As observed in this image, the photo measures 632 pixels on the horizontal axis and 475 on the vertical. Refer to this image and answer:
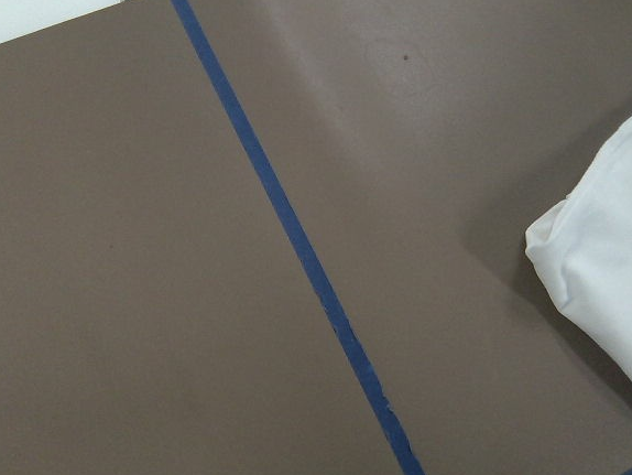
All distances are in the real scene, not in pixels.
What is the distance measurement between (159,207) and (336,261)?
11.2cm

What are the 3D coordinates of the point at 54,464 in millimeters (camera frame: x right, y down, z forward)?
(-136, 118, 269)

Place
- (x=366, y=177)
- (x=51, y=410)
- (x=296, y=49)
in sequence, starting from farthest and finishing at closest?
1. (x=296, y=49)
2. (x=366, y=177)
3. (x=51, y=410)

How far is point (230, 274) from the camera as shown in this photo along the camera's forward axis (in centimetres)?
30.1

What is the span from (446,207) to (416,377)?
4.12 inches

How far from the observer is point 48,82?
332 mm

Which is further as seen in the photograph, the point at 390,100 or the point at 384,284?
the point at 390,100

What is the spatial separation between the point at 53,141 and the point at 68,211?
0.157 feet

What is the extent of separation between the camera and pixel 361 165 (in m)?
0.32

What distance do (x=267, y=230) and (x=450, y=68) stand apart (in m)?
0.17

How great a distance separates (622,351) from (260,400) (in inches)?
8.11

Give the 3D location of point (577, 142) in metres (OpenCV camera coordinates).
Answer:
(0.173, -0.063, 0.335)

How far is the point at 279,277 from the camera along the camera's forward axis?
301 mm

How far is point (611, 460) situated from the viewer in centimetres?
27.9

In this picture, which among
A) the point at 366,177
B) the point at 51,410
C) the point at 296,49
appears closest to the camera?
the point at 51,410

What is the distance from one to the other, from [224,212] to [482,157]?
0.17m

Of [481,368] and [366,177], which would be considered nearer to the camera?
[481,368]

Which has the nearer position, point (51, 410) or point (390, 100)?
point (51, 410)

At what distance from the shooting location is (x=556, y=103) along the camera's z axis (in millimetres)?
343

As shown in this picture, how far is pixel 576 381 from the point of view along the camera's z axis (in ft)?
0.95

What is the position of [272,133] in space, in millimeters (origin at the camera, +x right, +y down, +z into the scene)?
(-28, -66, 327)

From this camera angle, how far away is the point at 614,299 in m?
0.30

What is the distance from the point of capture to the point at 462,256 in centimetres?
30.9
